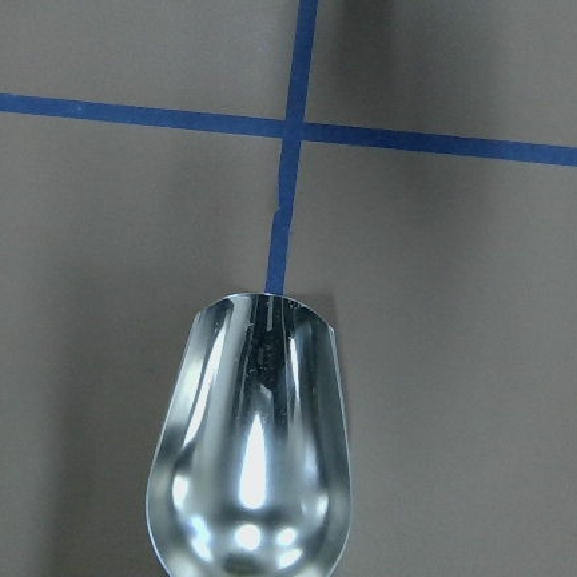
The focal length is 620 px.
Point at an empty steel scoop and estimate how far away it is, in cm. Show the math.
Location: (254, 442)
Edge pixels: (160, 435), (346, 435)
Span in the image = 346 - 160 = 186 px
True span ≈ 9.3 cm
Depth = focal length × true span / span in the image = 620 × 9.3 / 186 = 31.0 cm
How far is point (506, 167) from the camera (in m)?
0.328
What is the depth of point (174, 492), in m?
0.302
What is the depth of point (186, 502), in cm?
30.1
